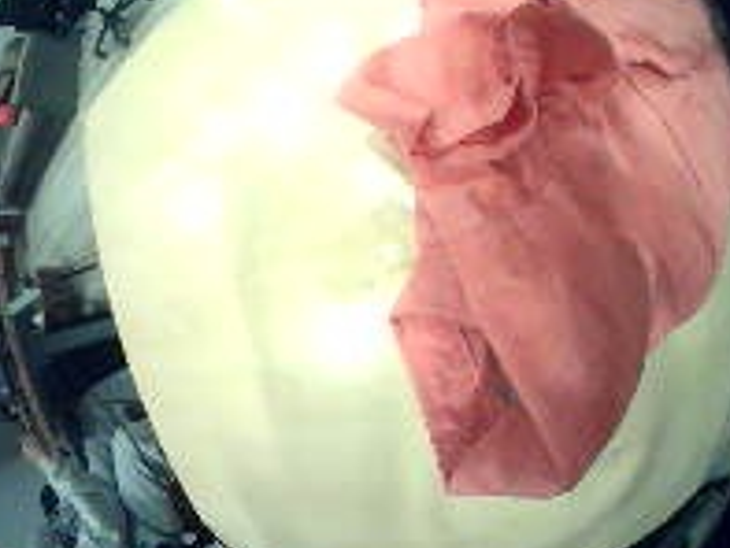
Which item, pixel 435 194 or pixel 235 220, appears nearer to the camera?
pixel 435 194

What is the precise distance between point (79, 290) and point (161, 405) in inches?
94.40

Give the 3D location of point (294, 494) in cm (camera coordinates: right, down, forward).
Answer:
(-5.5, 21.4, 21.8)

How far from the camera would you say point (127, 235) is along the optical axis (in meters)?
0.228

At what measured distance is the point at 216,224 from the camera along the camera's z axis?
197mm

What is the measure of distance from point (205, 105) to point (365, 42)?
14.2cm

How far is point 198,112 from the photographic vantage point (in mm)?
188

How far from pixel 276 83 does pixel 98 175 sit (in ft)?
0.923

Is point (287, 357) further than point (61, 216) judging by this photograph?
No

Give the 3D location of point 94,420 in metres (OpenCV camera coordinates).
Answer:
(-0.678, 0.412, 0.448)

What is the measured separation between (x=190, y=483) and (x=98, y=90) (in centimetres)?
264.1

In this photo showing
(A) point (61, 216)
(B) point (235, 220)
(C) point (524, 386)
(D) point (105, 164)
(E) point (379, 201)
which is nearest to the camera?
(C) point (524, 386)

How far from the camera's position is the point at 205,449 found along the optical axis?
0.240m

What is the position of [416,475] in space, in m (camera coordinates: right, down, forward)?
(0.047, 0.153, 0.188)

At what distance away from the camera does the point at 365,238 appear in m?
0.174

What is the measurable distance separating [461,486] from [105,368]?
6.583 ft

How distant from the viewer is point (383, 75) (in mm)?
114

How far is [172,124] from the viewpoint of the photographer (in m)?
0.196

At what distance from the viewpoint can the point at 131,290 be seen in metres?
0.236

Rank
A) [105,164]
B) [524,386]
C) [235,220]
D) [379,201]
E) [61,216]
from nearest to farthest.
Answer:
[524,386]
[379,201]
[235,220]
[105,164]
[61,216]

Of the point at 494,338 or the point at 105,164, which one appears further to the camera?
the point at 105,164

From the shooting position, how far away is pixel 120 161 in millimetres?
219

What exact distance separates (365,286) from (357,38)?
0.560 ft
